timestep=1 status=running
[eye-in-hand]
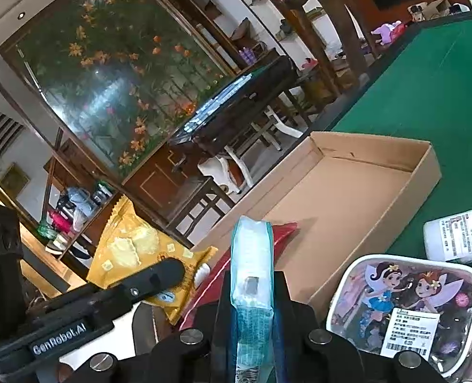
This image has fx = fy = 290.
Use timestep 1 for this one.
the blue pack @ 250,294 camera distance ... 0.1 m.
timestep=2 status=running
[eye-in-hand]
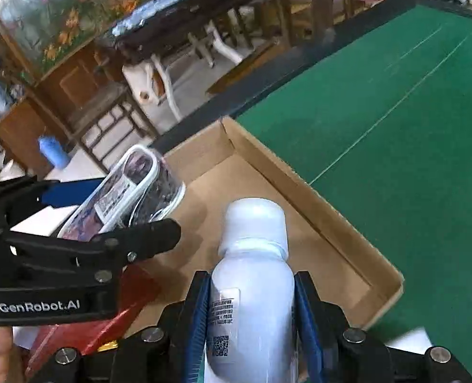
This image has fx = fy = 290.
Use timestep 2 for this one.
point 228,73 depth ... 1.0 m.
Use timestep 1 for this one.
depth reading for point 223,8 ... 3.1 m.
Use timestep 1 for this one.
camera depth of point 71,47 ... 2.5 m.
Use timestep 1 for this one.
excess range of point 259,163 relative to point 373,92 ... 2.3 m.
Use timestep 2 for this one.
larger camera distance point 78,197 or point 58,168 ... Point 58,168.
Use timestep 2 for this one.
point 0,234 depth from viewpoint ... 0.1 m.
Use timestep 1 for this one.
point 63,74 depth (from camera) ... 2.5 m.
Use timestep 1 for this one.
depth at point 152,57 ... 2.9 m.
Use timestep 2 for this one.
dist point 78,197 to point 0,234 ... 0.1 m.
